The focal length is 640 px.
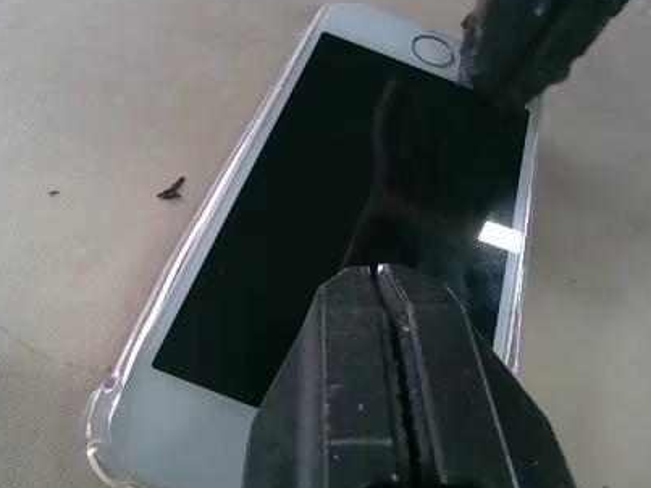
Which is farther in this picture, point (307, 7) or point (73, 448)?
point (307, 7)

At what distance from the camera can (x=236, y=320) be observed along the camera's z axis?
10.3cm

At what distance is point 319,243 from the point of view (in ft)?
0.383

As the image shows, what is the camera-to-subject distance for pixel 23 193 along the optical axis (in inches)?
4.48

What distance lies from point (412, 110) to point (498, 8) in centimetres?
2.7

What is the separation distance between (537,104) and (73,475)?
0.421 feet

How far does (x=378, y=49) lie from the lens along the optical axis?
0.504 ft

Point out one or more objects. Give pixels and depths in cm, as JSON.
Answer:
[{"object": "white smartphone", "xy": [351, 212], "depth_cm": 12.3}]

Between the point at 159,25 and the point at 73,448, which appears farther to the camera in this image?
the point at 159,25

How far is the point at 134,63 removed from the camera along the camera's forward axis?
142mm

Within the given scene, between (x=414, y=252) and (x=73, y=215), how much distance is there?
6.2cm

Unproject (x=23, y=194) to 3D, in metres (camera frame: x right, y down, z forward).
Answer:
(-0.054, -0.009, 0.114)

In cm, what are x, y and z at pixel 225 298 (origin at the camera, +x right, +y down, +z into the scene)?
(-1.6, 0.9, 10.5)

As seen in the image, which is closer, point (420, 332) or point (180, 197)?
point (420, 332)

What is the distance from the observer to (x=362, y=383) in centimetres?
6.7

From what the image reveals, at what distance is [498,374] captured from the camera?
66 mm

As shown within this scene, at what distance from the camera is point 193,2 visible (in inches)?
6.35

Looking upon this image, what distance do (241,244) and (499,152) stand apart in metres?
0.064
